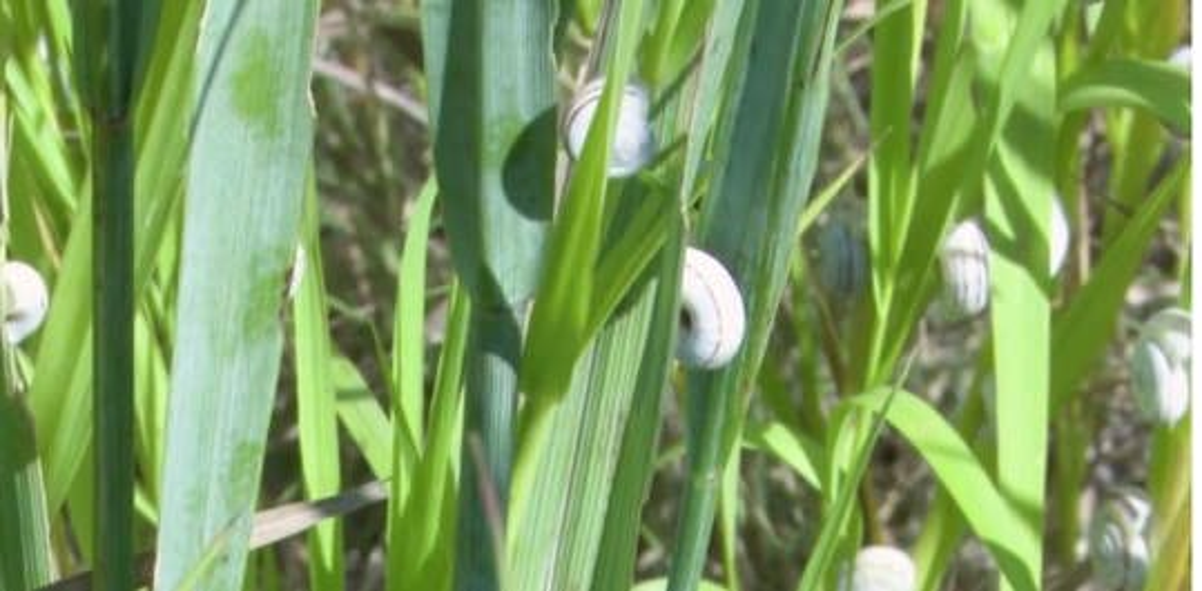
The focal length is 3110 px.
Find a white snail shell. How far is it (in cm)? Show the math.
Position in the image: (708, 313)
Edge pixels: (705, 253), (710, 369)
Span in the image = √((710 - 705)² + (369 - 253)²) = 116 px
Real span ≈ 1.3 cm
Distance = focal length × real span / span in the image = 3110 × 1.3 / 116 = 34.9 cm
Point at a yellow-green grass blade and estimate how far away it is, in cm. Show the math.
Position in the image: (317, 402)
Edge pixels: (308, 175), (326, 585)
Span in the image = √((326 - 308)² + (585 - 175)²) = 410 px
Real span ≈ 5.9 cm
Distance = focal length × real span / span in the image = 3110 × 5.9 / 410 = 44.8 cm
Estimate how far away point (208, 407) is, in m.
0.343
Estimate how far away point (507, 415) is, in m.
0.349
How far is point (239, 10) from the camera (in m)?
0.334
